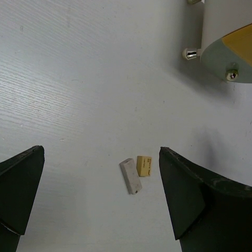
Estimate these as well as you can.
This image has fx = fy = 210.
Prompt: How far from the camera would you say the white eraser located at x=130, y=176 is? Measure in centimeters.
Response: 31.9

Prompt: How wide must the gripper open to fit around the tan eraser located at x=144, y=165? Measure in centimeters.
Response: 2.4

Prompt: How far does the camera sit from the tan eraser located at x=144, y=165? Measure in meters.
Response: 0.334

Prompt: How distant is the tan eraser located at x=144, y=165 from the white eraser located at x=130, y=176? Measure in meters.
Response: 0.031

